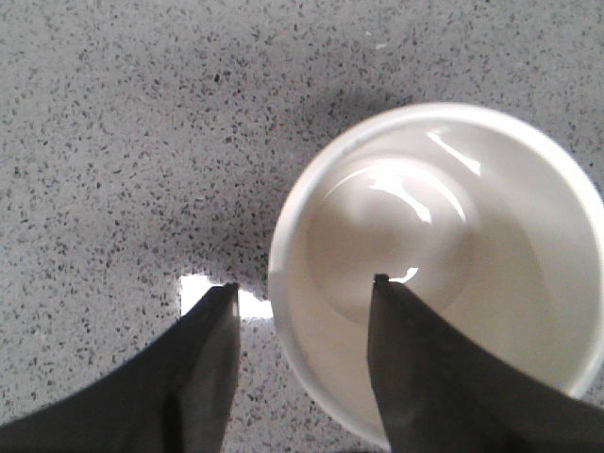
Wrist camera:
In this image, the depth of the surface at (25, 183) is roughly 213 millimeters.
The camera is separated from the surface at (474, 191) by 182 millimeters.
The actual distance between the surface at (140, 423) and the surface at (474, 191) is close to 153 millimeters.
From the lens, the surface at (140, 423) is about 62 millimeters away.
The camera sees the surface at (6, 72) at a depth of 213 millimeters.
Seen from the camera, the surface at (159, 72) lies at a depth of 213 millimeters.
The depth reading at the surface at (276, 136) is 212 millimeters.
